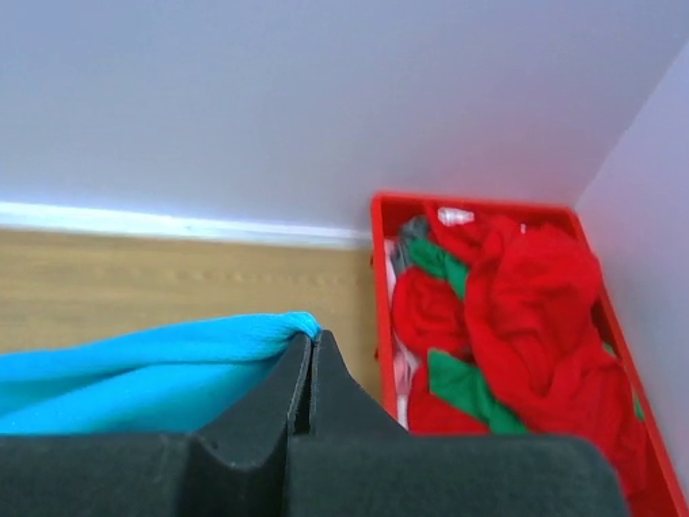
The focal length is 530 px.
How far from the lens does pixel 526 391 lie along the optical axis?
0.526m

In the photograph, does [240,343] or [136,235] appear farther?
[136,235]

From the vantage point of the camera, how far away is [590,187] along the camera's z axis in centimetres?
71.2

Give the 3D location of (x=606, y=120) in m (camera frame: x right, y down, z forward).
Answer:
(0.309, -0.163, 0.633)

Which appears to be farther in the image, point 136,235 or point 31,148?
point 136,235

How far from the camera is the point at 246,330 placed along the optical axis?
0.148 metres

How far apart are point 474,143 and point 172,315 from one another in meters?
0.427

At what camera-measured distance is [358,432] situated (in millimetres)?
80

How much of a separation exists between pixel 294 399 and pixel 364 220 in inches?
26.42

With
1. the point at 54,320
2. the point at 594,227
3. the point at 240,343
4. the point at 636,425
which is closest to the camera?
the point at 240,343

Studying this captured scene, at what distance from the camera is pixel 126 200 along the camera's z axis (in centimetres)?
72.1

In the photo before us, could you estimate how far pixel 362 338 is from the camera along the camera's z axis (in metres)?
0.667

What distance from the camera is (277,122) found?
24.81 inches

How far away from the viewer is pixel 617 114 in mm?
628

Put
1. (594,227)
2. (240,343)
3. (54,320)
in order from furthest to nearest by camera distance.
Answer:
(594,227) > (54,320) > (240,343)

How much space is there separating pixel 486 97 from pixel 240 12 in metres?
0.281

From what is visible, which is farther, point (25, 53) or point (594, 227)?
point (594, 227)

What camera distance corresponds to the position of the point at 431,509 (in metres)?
0.031

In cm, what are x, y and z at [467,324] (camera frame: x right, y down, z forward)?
(13.0, 7.1, 56.8)

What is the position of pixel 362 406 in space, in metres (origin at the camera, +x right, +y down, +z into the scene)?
(0.003, 0.026, 0.091)

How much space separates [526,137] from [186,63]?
15.91 inches

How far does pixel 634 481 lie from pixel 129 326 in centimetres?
58.4

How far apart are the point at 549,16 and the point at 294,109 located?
0.282 m
